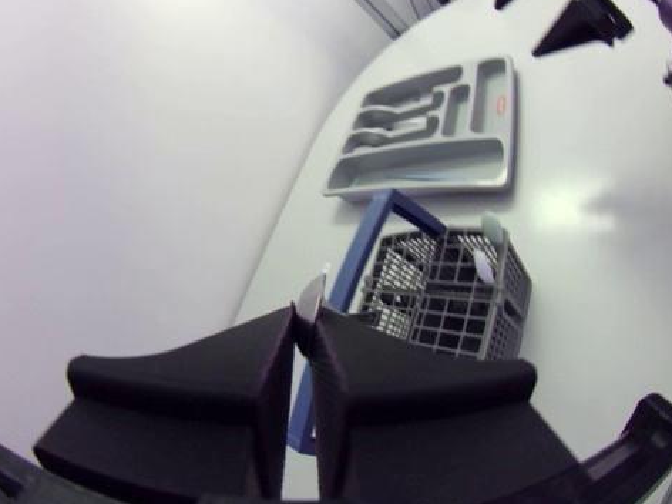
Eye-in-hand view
What depth would a depth sensor at the camera report for the surface at (474, 466)?
1) 1.5cm
2) 0.7cm
3) 3.2cm
3
What depth would a depth sensor at the camera report for the surface at (543, 269)?
1) 97.0cm
2) 66.8cm
3) 31.7cm
4) 46.0cm
3
What depth would a depth sensor at the camera report for the surface at (187, 114)?
1) 42.5cm
2) 65.5cm
2
What depth would a depth sensor at the camera report for the surface at (484, 32)?
1) 54.5cm
2) 6.4cm
3) 13.1cm
4) 26.8cm
1
